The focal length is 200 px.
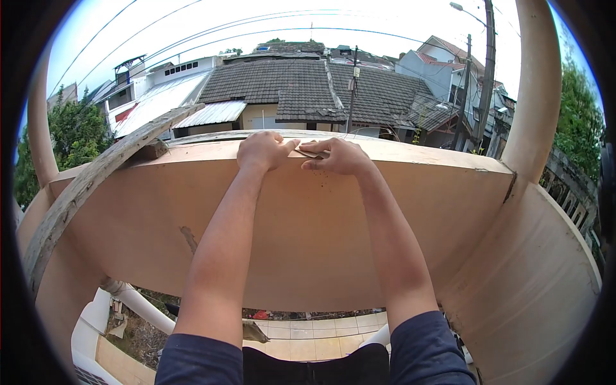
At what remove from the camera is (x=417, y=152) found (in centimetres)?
50.8

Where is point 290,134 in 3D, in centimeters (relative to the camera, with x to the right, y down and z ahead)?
(-16.7, -40.9, 134.2)

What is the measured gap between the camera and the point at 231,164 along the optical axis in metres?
0.438

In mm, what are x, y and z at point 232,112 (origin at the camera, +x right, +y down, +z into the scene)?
(-4140, -4084, 8755)

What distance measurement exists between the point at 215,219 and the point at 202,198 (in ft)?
0.898

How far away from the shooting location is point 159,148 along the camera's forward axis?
16.95 inches

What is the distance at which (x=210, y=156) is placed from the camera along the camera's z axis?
41.9 centimetres

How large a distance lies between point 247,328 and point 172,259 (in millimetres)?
1074

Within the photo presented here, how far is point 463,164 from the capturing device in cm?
47.8

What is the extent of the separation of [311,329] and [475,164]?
3.654 m

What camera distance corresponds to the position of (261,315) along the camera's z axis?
3314 millimetres

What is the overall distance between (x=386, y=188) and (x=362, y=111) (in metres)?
9.561

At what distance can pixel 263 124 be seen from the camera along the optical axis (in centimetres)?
892.9

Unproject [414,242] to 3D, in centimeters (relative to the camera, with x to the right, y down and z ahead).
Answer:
(17.2, 8.5, 30.2)

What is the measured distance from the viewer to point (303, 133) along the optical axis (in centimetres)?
133.4

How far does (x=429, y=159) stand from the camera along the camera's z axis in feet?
1.553

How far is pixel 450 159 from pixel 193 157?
727mm
